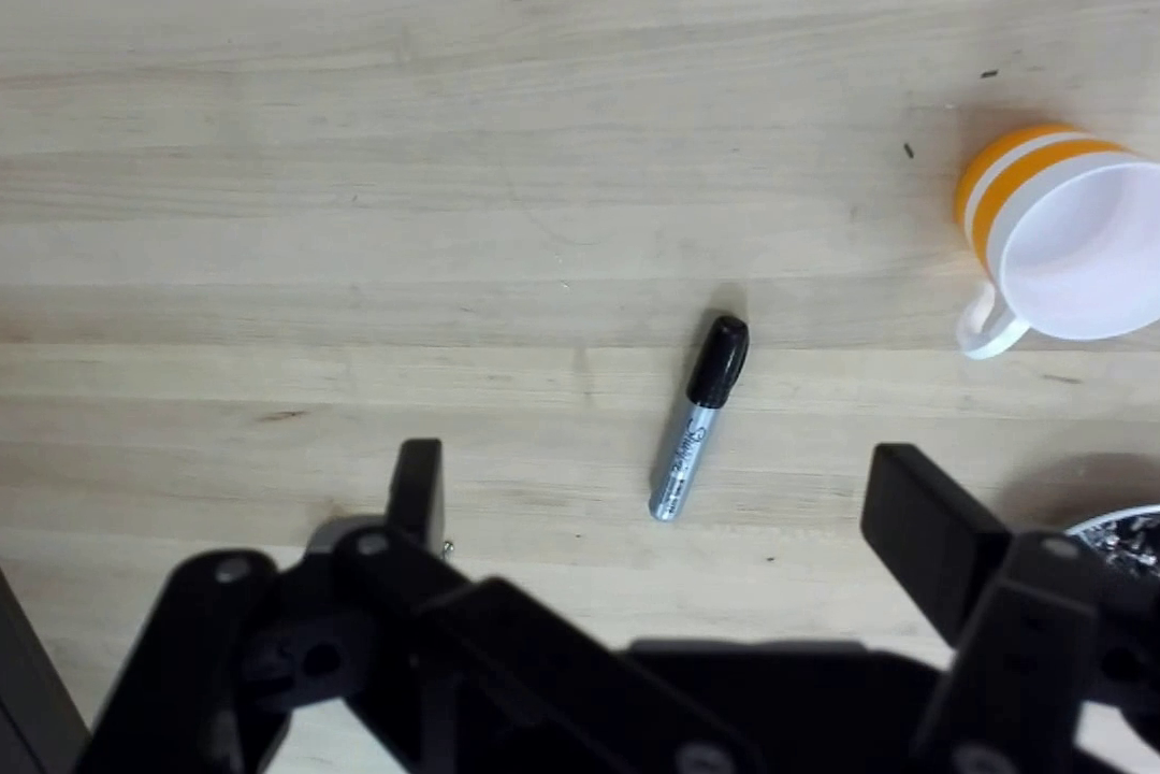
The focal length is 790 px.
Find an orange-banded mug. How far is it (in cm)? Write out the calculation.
Pixel: (1063, 242)
Endpoints: (1069, 126), (1078, 340)
Size in pixels = √((1078 − 1069)² + (340 − 126)²) = 214 px
Physical size ≈ 9.3 cm
Distance = focal length × physical size ÷ size in pixels = 790 × 9.3 ÷ 214 = 34.3 cm
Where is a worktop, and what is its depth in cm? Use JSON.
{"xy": [247, 270], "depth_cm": 48.1}
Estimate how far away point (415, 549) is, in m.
0.114
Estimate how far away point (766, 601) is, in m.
0.530
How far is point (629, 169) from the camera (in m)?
0.405
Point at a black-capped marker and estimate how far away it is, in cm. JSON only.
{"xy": [701, 418], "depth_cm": 44.8}
